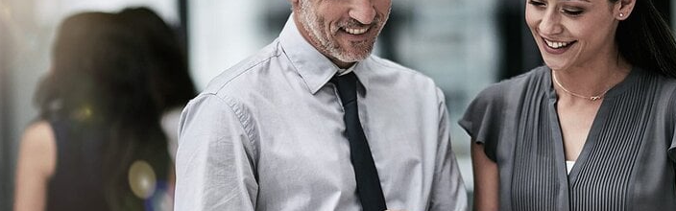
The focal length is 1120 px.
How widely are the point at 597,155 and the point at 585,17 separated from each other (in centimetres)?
26

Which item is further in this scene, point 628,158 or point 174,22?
point 174,22

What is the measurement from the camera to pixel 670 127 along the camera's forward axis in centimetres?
203

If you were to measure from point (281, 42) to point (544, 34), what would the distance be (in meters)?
0.48

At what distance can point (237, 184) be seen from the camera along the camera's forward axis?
6.09 ft

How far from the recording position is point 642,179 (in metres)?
2.03

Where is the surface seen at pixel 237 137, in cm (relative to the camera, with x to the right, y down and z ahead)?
(-17, 5, 187)

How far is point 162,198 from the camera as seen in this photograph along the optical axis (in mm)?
3980

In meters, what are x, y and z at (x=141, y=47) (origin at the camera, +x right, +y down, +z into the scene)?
(-0.70, -0.21, 4.00)

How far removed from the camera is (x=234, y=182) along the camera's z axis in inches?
73.2

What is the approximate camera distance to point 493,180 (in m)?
2.23

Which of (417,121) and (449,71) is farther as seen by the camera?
(449,71)

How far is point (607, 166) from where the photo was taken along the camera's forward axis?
2.07 meters

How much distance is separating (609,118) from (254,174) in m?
0.69

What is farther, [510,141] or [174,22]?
[174,22]

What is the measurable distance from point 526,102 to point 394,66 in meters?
0.28

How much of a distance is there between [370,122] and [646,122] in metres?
0.51

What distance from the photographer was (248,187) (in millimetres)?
1883

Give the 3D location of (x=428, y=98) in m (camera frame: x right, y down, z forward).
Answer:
(0.17, -0.01, 2.11)

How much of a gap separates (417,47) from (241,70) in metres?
2.13

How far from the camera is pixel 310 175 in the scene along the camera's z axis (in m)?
1.92
